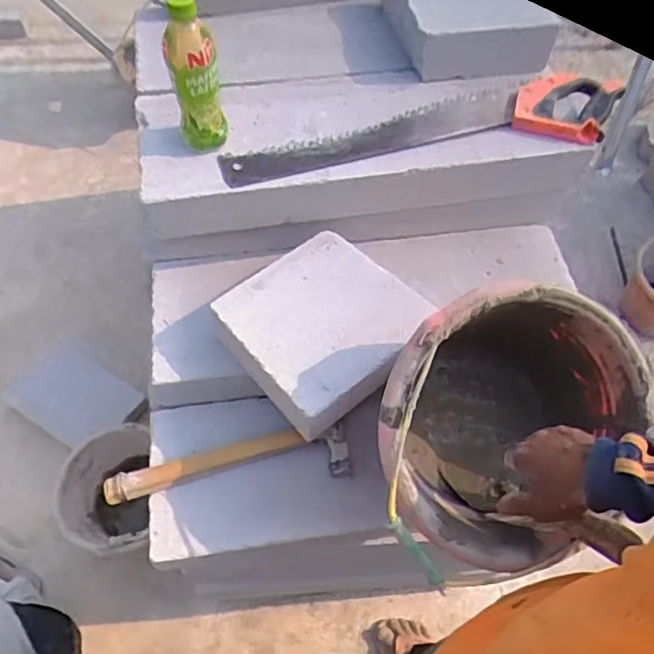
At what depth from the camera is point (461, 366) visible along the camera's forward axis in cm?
78.2

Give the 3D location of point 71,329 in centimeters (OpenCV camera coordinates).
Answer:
(-75.0, 0.6, 174.0)

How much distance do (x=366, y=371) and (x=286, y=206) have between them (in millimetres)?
246

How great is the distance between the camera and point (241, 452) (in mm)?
788

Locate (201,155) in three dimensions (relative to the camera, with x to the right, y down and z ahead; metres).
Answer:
(-0.161, -0.219, 0.760)

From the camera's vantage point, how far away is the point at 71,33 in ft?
7.96

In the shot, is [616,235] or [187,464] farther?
[616,235]

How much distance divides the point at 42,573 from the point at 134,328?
65.6 centimetres

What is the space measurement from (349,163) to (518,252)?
31.9cm

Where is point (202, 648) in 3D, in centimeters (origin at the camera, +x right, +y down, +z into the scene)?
(-27.4, 70.7, 130.5)

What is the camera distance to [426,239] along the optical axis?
0.90 metres

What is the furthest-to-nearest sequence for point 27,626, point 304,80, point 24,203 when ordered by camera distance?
1. point 24,203
2. point 27,626
3. point 304,80

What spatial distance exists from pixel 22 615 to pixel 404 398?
92.9 cm

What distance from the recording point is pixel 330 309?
743mm

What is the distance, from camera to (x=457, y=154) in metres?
0.79

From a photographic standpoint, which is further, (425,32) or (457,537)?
(425,32)

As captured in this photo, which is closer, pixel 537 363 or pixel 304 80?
pixel 537 363

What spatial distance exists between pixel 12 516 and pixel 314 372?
1148 mm

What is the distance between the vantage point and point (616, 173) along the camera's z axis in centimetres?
220.6

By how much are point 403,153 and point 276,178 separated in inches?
6.74

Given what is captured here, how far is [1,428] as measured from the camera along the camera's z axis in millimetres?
1550

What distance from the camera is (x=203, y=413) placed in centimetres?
82.8

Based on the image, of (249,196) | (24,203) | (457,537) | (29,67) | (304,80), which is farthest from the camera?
(29,67)
